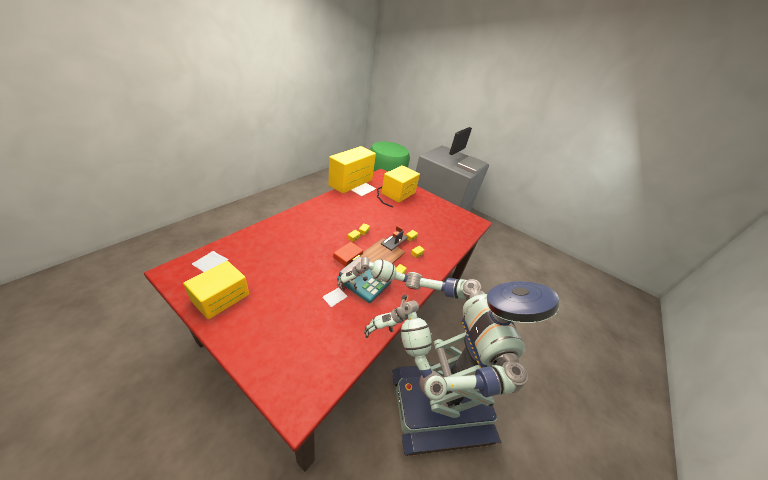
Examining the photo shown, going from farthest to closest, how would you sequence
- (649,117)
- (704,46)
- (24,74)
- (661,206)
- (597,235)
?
1. (597,235)
2. (661,206)
3. (649,117)
4. (704,46)
5. (24,74)

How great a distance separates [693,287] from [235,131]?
5.140 meters

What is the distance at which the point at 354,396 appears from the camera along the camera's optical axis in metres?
2.007

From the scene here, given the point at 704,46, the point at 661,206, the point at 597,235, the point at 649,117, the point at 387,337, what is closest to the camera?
the point at 387,337

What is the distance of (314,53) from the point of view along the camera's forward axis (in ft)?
11.197

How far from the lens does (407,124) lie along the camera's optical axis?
435.9 centimetres

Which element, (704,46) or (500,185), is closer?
(704,46)

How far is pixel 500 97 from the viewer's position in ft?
11.279

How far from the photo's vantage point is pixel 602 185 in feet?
10.524

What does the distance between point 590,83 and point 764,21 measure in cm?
108.3

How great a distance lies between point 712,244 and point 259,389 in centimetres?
427.7

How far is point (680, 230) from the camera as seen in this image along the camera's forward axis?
9.749 feet

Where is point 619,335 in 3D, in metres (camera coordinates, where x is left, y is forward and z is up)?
(-2.363, 2.820, -0.958)

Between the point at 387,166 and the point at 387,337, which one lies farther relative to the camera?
the point at 387,166

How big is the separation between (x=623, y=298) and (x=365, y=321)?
130.67 inches

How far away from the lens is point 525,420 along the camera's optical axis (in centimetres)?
206.1

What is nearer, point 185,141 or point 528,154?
point 185,141

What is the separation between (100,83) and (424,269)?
281.3 centimetres

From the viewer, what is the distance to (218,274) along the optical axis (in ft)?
4.986

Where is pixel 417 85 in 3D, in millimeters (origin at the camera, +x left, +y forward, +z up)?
(-476, 3995, 2196)

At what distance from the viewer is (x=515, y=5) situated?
298.0 centimetres

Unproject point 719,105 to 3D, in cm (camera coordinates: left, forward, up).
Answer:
(-293.0, 245.5, 117.5)

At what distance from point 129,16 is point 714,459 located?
501.1cm
